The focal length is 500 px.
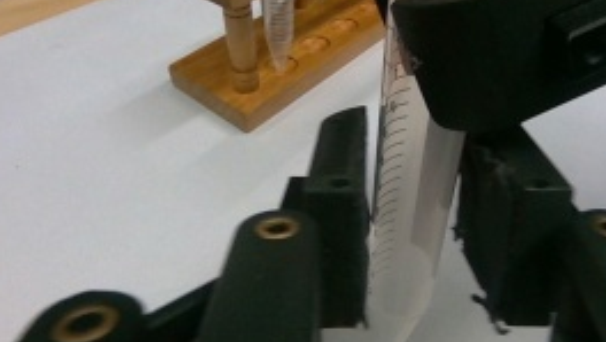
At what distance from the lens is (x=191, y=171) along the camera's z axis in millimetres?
267

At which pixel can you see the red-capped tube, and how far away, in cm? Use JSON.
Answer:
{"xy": [412, 191], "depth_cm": 8.7}

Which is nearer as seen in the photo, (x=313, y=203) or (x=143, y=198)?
(x=313, y=203)

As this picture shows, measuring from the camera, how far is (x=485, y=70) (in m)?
0.070

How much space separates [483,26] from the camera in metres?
0.065

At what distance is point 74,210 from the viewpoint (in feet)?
0.834

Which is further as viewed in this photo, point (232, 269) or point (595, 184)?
point (595, 184)

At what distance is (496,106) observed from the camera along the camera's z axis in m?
0.074

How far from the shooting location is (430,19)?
6.9 cm

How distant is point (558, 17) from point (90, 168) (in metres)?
0.253

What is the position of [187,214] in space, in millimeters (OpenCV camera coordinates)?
(-54, 20, 249)

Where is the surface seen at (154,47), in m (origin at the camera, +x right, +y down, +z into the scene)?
(-0.099, -0.084, 0.345)

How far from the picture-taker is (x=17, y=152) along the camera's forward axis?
0.281 meters

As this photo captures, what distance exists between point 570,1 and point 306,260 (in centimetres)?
5.1

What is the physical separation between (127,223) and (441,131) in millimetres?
200

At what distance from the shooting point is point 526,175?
7.0 cm

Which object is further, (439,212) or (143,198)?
(143,198)

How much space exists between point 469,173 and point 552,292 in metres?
0.023
